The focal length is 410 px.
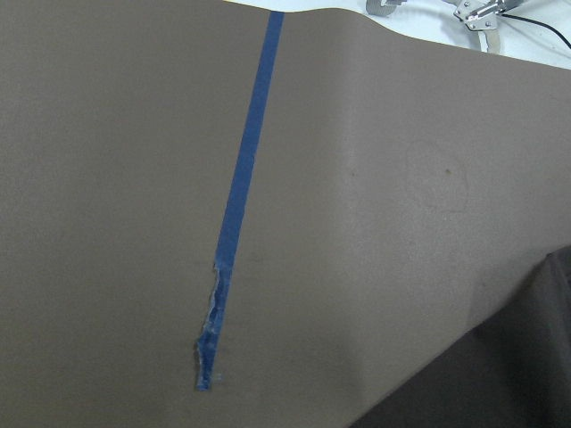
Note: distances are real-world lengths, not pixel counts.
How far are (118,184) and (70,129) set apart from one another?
4.7cm

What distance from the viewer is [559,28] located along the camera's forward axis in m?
0.507

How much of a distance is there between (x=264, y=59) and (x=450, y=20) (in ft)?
1.050

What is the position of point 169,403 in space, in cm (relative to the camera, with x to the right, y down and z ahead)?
(-4.9, 8.0, 17.6)

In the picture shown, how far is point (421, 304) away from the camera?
8.31 inches

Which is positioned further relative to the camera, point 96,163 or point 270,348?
point 96,163

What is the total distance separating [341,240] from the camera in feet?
0.729

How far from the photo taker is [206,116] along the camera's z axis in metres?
0.250

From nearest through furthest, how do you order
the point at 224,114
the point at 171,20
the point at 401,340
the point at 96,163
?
1. the point at 401,340
2. the point at 96,163
3. the point at 224,114
4. the point at 171,20

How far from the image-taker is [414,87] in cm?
28.3

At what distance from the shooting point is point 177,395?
178 mm

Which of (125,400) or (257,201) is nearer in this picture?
(125,400)

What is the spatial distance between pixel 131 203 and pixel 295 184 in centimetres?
8.9

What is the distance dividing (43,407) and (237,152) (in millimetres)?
153

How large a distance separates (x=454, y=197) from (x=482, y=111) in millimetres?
78

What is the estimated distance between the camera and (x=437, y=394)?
0.629ft

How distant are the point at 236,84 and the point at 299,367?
6.89 inches

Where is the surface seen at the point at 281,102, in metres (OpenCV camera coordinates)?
(-0.003, -0.072, 0.262)

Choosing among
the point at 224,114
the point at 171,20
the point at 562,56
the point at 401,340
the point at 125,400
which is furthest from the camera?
the point at 562,56

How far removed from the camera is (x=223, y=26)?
288 mm

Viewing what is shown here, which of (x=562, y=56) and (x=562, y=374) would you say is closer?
(x=562, y=374)

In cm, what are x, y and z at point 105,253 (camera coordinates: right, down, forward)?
(-8.8, 1.8, 20.3)

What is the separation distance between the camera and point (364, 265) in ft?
0.713
